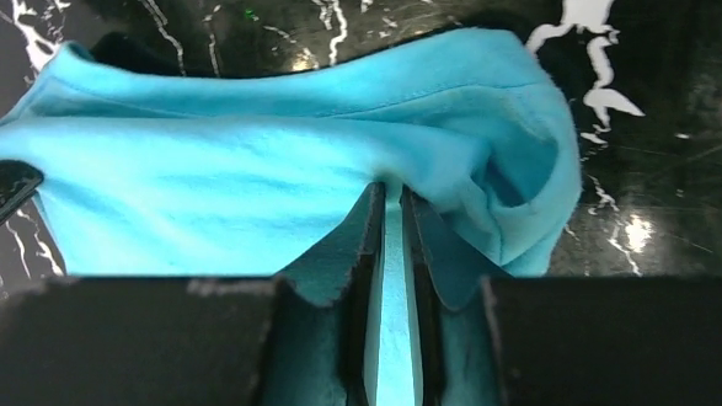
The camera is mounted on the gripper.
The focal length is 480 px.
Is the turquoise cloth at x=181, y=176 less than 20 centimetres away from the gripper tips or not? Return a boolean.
True
